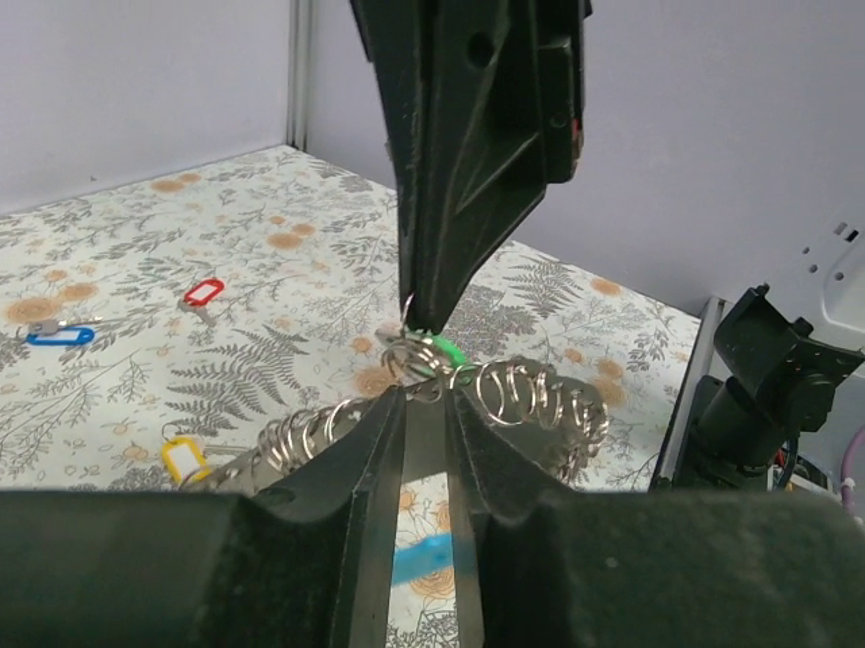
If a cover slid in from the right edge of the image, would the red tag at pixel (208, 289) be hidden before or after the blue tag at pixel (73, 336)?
before
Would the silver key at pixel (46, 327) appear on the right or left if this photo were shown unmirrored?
left
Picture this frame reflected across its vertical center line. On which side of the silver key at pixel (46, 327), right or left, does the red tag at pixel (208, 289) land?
left
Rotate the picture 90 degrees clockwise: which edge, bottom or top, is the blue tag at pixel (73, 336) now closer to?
top
